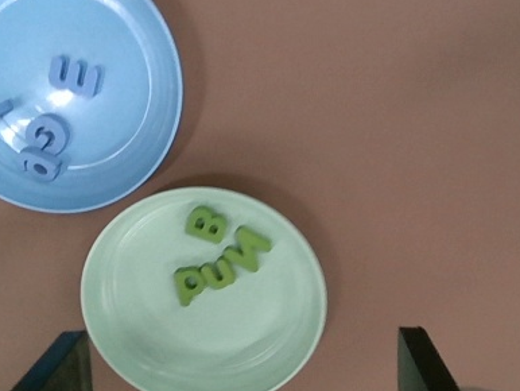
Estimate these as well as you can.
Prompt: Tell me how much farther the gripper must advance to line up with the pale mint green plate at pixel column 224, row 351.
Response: 27.8 cm

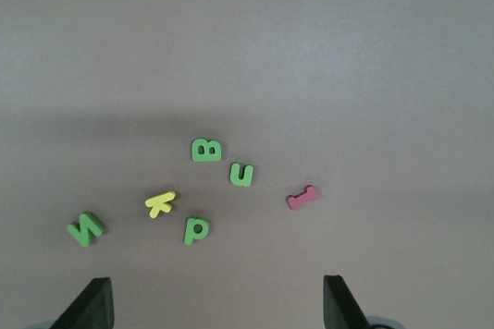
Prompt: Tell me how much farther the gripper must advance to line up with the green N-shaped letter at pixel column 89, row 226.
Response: 23.3 cm

